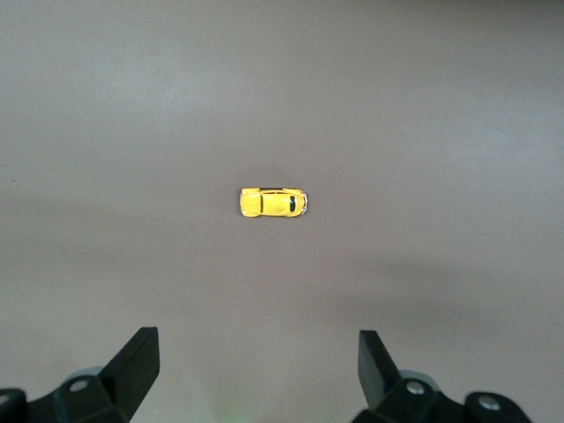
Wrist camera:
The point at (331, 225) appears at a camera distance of 58 cm.
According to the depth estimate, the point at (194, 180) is 58 cm from the camera.
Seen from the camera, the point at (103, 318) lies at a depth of 63 cm.
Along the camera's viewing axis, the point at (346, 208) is 57 cm out.
